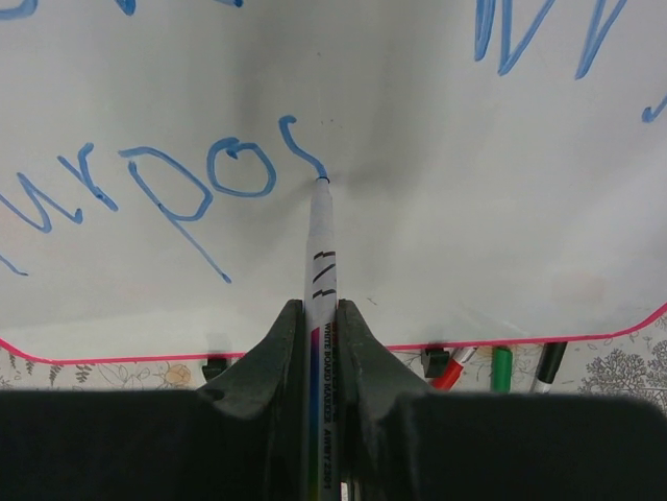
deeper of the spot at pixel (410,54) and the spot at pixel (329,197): The spot at pixel (329,197).
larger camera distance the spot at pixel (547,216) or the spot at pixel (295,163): The spot at pixel (547,216).
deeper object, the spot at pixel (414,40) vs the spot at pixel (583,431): The spot at pixel (414,40).
